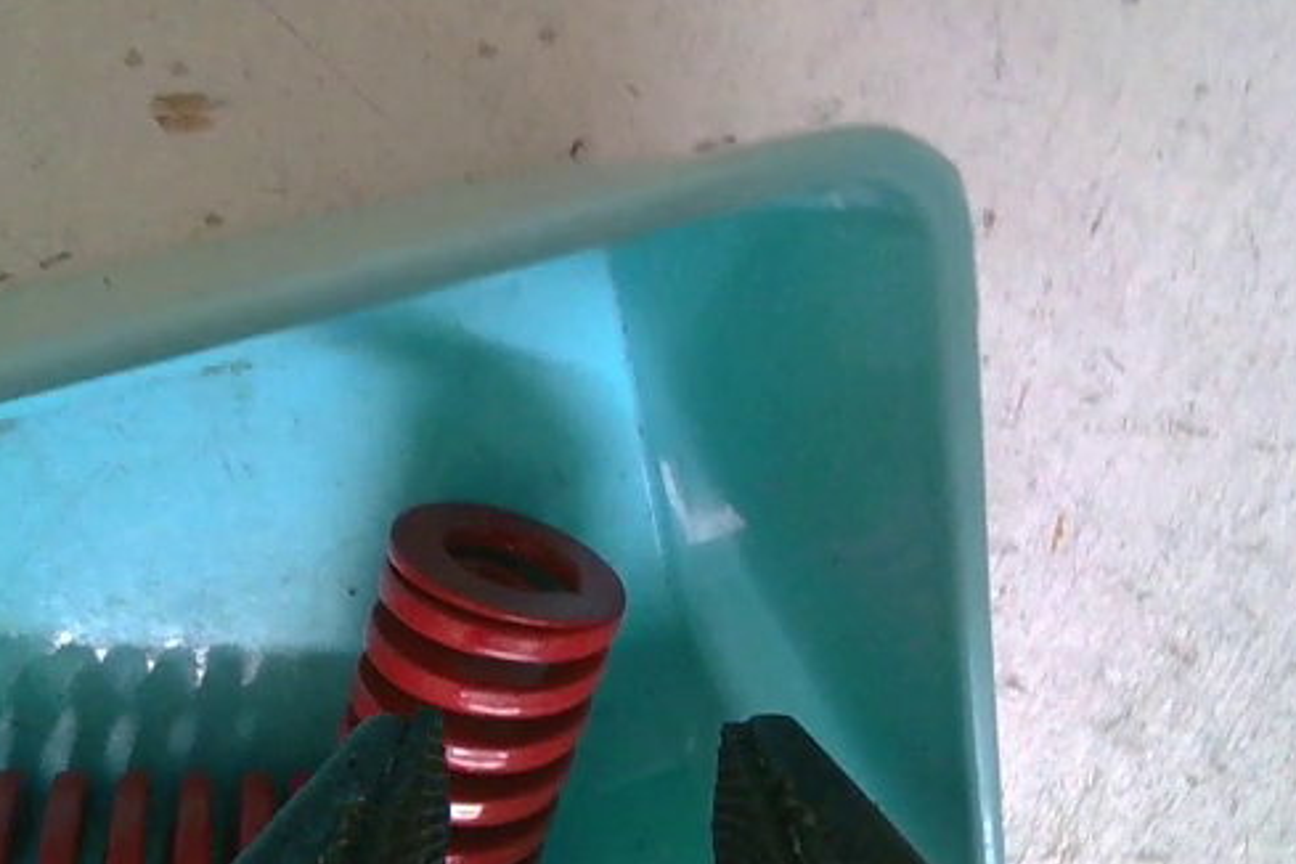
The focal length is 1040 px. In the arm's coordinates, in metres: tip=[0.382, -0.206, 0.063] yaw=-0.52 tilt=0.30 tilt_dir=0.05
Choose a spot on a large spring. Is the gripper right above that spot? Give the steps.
Large spring: pixel (496, 616)
Where the gripper would land: (542, 649)
Error right in the picture ≈ -0.006 m
Error up in the picture ≈ 0.004 m
Picture right, in the arm's axes = (cos(yaw), sin(yaw)) = (cos(-0.52), sin(-0.52)) = (0.868, -0.497)
Picture up, in the arm's axes = (-sin(yaw), cos(yaw)) = (0.497, 0.868)
Move = error right × picture right + error up × picture up = -0.006 × (0.868, -0.497) + 0.004 × (0.497, 0.868) = (-0.003, 0.006) m
Goal = tip + move = (0.382, -0.206) + (-0.003, 0.006) = (0.379, -0.200) m
Distance to move = √((-0.003)² + 0.006²) = 0.007 m
Lined up (within 0.02 m)? 0.007 < 0.02, so yes
